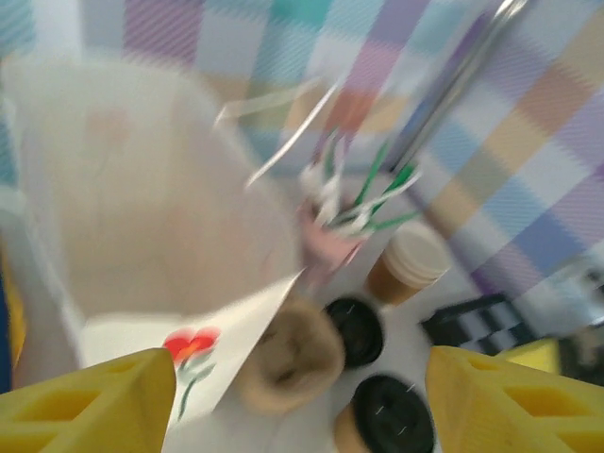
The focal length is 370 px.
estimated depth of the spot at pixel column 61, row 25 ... 0.401 meters
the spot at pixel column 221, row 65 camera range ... 0.516 meters
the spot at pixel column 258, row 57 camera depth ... 0.530 meters
